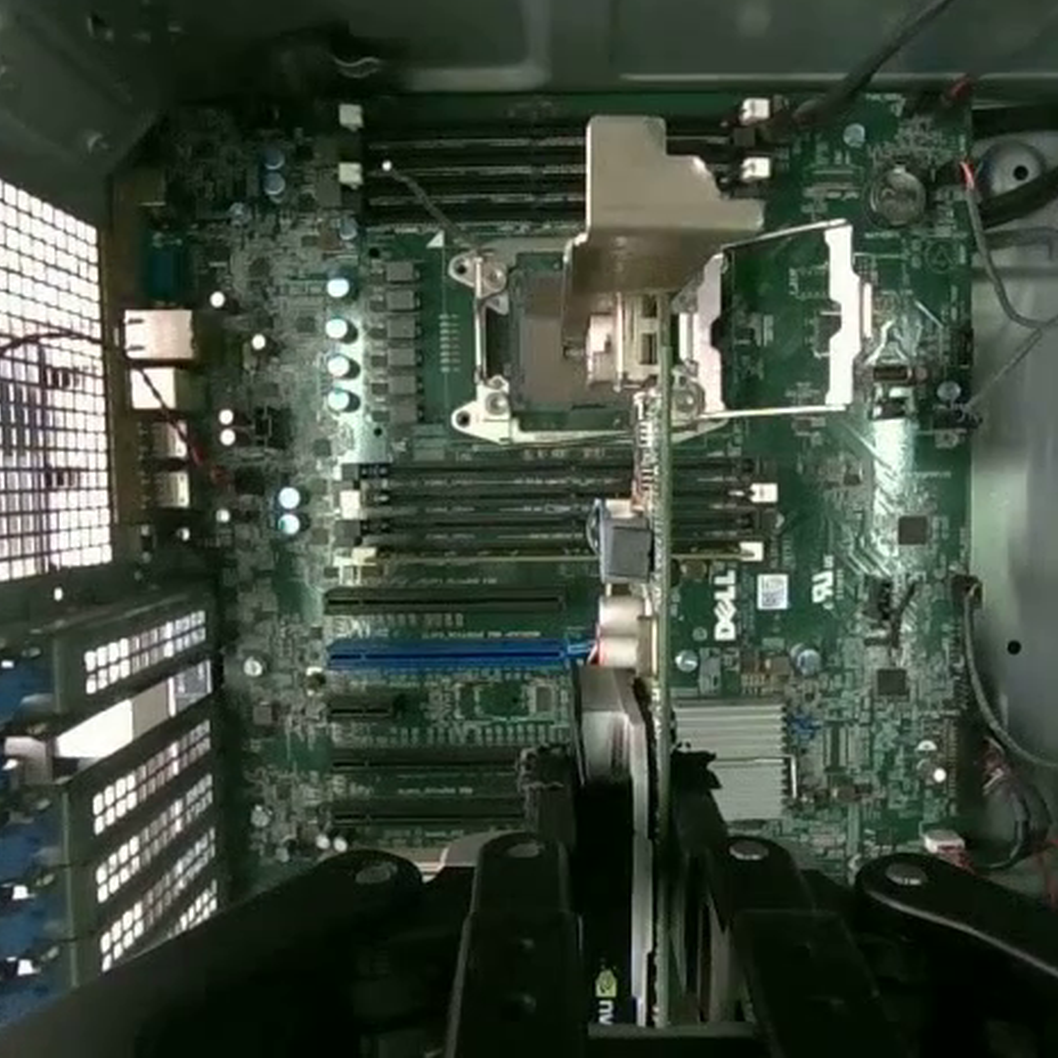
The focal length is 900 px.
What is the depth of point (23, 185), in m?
0.256
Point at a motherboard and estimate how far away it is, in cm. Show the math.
Position in the image: (432, 459)
Endpoints: (153, 495), (964, 479)
Apparent span = sqrt((964 - 153)^2 + (495 - 479)^2) = 811 px
Real span ≈ 30.0 cm
Depth = focal length * real span / apparent span = 900 * 30.0 / 811 = 33.3 cm
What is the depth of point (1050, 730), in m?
0.356
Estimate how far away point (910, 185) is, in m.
0.325
